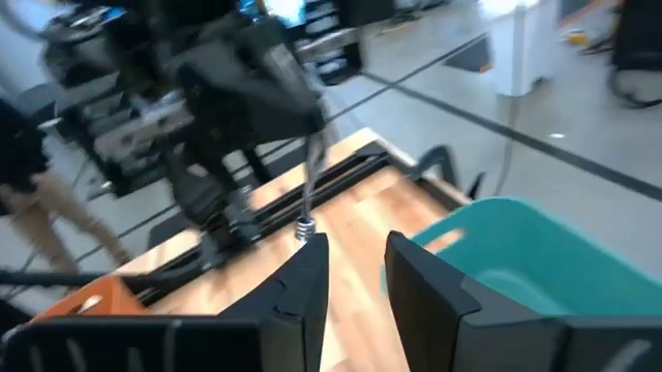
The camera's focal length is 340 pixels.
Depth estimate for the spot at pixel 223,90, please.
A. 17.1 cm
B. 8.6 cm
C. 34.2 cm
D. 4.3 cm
A
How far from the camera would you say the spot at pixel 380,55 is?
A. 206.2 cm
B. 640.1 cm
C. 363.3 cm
C
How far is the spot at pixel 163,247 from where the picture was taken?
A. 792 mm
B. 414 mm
A
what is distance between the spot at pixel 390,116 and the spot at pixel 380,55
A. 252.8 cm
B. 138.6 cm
B
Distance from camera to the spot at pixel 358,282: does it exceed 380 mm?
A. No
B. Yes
B
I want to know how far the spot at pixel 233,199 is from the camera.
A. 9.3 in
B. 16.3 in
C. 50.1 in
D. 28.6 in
D
